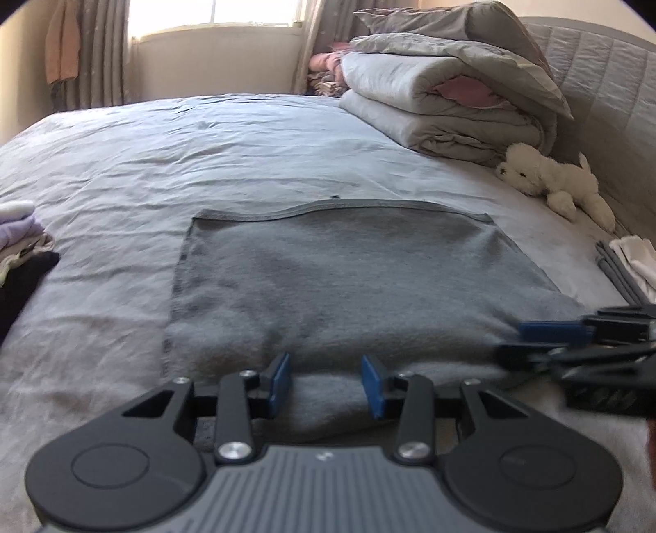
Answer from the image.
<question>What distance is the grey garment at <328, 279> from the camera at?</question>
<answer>9.1 inches.</answer>
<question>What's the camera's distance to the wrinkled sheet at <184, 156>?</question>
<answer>17.1 inches.</answer>
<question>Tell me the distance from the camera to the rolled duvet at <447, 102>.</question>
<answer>22.1 inches.</answer>
